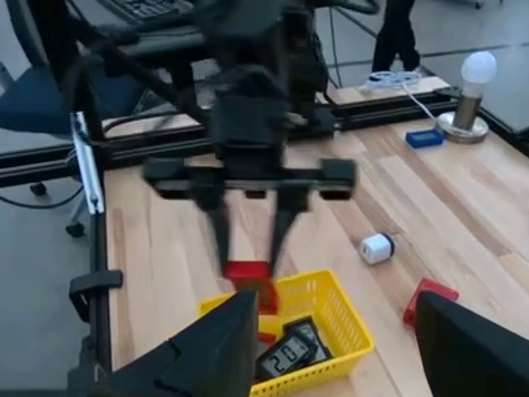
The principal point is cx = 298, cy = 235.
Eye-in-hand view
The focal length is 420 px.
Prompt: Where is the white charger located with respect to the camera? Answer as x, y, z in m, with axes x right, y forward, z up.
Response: [0.101, 0.545, -0.013]

